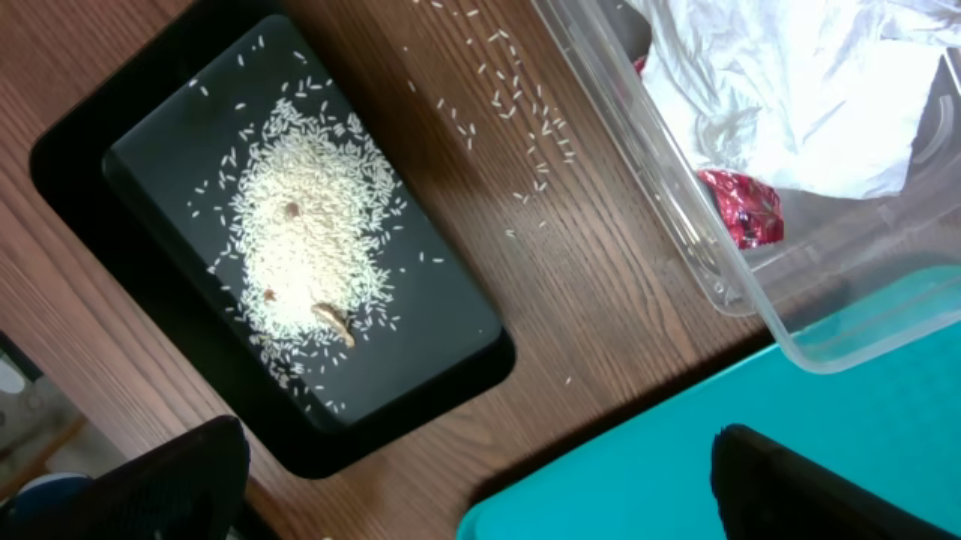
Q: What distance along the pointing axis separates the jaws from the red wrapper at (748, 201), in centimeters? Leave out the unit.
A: 20.1
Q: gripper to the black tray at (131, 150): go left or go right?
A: left
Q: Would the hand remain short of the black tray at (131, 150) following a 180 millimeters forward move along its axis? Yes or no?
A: yes
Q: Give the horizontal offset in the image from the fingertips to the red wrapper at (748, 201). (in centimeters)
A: right 15.5
